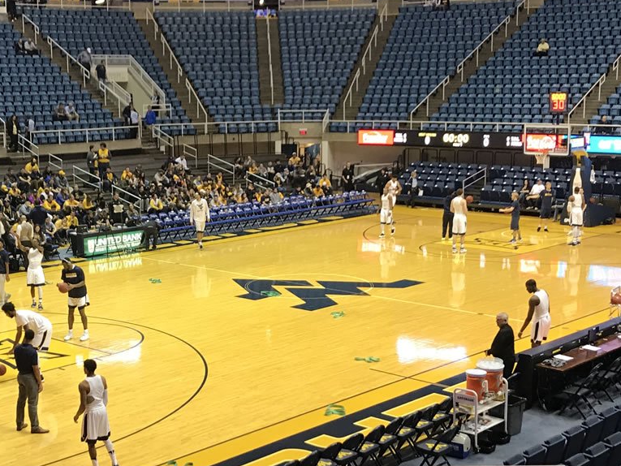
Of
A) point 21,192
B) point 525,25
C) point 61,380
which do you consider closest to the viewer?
point 61,380

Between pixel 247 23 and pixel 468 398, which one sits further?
pixel 247 23

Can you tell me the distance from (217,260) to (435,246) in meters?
6.06

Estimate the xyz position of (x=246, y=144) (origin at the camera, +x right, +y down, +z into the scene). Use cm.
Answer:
(-254, -348, 4015)

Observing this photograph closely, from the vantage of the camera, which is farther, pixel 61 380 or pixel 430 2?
pixel 430 2

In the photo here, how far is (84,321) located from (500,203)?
20696 mm

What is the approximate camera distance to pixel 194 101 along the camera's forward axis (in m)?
40.9

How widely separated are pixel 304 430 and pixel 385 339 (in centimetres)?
479

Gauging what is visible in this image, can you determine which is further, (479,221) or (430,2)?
(430,2)

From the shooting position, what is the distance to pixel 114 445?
12758mm

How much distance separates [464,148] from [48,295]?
18975 millimetres

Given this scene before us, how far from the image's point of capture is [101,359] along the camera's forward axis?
16681mm

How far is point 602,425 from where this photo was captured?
1179 cm

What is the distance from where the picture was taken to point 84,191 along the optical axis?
31.9m

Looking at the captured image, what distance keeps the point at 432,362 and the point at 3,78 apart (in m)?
23.9

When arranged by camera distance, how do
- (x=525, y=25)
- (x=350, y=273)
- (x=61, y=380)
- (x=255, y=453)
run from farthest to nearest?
(x=525, y=25), (x=350, y=273), (x=61, y=380), (x=255, y=453)

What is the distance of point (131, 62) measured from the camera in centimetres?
4064

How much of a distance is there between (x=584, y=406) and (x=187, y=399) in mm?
5581

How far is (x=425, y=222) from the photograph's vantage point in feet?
108

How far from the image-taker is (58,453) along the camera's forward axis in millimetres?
12429

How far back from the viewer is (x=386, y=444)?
461 inches

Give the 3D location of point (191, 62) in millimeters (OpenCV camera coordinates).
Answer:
(-4948, -7087, 42541)

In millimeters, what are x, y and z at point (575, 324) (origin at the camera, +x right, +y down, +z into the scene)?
(4768, 1661, 18650)
